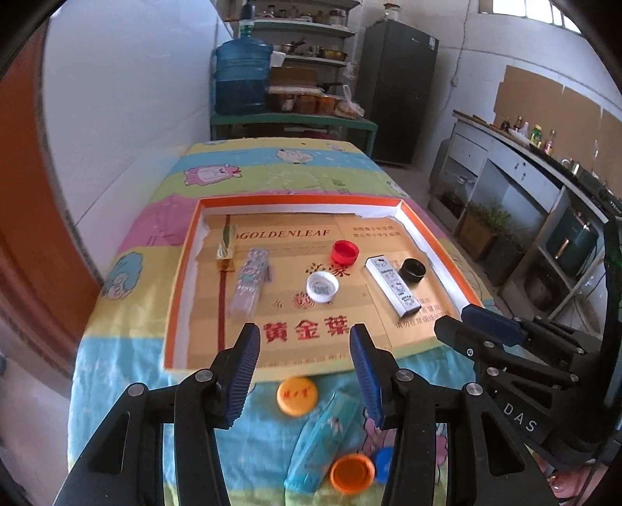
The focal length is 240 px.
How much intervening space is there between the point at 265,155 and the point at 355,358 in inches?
20.92

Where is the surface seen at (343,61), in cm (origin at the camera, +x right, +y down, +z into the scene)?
(32.4, -179.2, 151.3)

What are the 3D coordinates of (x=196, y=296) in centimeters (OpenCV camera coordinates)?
(-10.8, 2.9, 21.7)

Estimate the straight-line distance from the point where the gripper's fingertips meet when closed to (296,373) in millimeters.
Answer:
51

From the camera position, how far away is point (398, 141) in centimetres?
198.7

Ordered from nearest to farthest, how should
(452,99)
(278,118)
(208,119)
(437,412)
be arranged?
(437,412)
(208,119)
(278,118)
(452,99)

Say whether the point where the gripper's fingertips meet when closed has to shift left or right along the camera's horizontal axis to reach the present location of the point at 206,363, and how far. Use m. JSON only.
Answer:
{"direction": "left", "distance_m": 0.080}

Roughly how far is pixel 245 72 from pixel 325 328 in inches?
44.81

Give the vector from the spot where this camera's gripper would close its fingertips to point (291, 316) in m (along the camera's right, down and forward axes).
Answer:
(-0.013, 0.010, 0.085)

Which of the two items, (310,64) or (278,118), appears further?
(310,64)

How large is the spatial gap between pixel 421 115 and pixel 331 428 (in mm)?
2547

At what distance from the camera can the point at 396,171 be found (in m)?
2.051

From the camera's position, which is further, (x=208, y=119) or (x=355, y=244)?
(x=208, y=119)

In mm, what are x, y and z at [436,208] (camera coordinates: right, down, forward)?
(915, -408, 1482)

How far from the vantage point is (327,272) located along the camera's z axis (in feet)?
0.787

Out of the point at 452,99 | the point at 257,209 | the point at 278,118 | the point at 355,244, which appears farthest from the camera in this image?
the point at 452,99

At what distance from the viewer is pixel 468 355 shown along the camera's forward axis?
0.384ft

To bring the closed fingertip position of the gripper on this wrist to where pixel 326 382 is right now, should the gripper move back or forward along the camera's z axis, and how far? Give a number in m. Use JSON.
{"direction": "forward", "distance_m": 0.042}

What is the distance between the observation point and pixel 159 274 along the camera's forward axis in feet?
0.758

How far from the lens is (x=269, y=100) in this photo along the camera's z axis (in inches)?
37.19

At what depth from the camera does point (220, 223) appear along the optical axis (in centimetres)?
29.9

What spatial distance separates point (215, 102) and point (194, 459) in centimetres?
122.4

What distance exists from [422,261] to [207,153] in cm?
53.9

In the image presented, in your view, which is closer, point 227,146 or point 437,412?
point 437,412

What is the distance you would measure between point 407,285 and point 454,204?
4.817 feet

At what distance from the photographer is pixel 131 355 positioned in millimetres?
160

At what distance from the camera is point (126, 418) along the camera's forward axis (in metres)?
0.049
